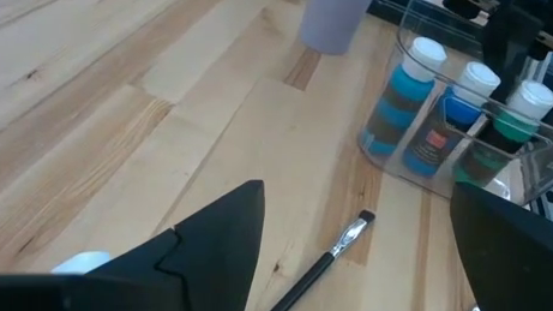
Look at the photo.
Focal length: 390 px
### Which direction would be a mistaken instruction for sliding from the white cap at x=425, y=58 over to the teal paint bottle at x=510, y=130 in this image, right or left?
Left.

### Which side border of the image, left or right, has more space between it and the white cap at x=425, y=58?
Left.

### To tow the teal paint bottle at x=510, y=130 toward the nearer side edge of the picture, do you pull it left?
No.

